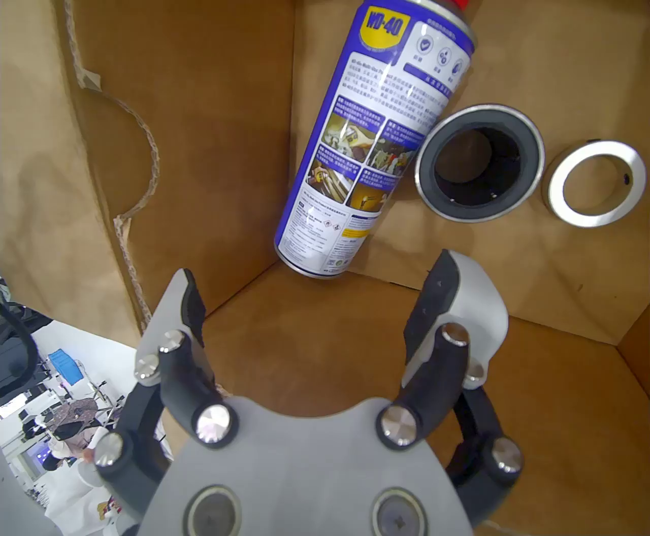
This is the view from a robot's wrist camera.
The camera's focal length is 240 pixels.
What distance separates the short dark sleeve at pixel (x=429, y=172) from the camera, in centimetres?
Its depth is about 11.5 cm.
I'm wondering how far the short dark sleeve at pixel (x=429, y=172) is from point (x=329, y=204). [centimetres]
Close to 5.7 cm.
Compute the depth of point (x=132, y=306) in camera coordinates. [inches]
That's 4.9 in.
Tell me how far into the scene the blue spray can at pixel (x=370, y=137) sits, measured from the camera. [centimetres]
Roughly 12.3 cm from the viewpoint.
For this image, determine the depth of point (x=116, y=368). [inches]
Approximately 95.8 in.
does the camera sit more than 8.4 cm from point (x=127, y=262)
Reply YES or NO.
YES.
